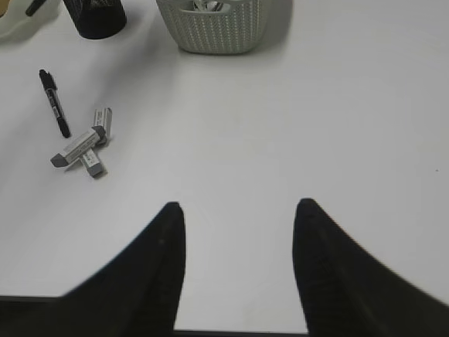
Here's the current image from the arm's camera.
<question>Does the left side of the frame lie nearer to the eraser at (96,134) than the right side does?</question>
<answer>Yes.</answer>
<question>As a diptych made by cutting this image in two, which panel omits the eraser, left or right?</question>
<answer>Right.</answer>
